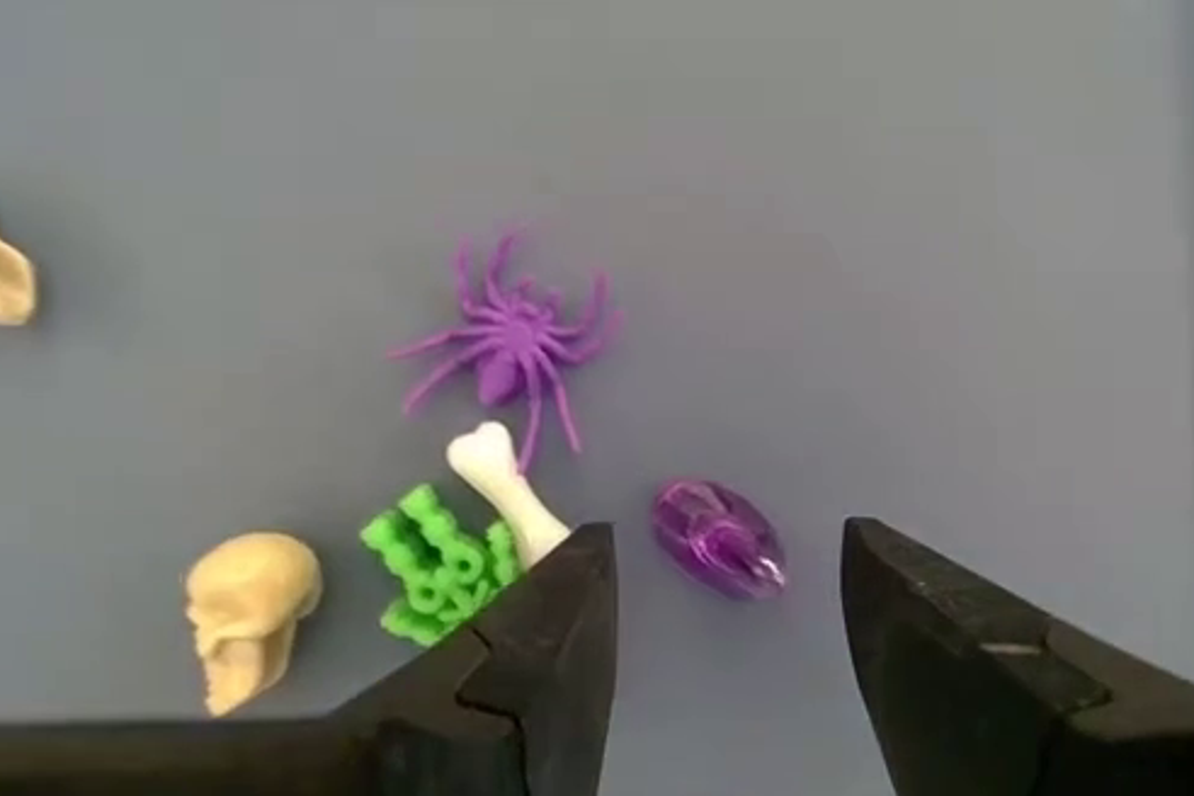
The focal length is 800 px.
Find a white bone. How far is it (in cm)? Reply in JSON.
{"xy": [508, 481], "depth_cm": 11.9}
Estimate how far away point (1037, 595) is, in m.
0.135
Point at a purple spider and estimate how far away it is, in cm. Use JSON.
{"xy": [508, 336], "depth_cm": 12.1}
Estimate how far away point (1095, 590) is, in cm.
13.7
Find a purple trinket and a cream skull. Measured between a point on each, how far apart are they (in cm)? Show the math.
Purple trinket: pixel (717, 535), depth ≈ 12.6 cm
Cream skull: pixel (253, 607), depth ≈ 10.6 cm
Difference across the image ≈ 6.4 cm
Depth difference = 12.6 − 10.6 = 2.0 cm
Straight-line distance = √(difference across the image² + depth difference²) = √(6.4² + 2.0²) = 6.7 cm
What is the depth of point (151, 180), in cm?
11.4
